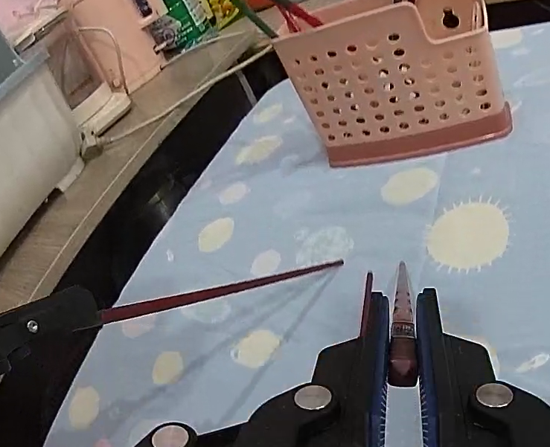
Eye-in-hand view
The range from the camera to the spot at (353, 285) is 337mm.
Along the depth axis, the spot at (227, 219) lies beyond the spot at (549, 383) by 278mm.
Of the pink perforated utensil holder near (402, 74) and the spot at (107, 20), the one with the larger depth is the spot at (107, 20).
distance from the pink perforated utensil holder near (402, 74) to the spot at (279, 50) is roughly 111mm
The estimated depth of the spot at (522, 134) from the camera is 355mm.
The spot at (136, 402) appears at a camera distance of 360mm.
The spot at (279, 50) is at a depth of 390mm.
